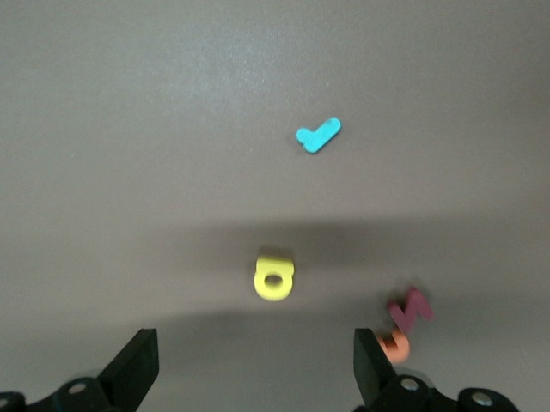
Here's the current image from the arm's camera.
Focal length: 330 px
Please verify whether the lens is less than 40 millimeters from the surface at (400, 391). nope
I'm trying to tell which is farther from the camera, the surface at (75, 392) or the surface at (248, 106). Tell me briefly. That would be the surface at (248, 106).
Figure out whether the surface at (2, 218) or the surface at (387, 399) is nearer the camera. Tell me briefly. The surface at (387, 399) sits closer.
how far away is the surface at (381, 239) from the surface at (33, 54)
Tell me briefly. Close to 238 millimeters.
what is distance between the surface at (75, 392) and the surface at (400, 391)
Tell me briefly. The distance is about 99 millimeters.
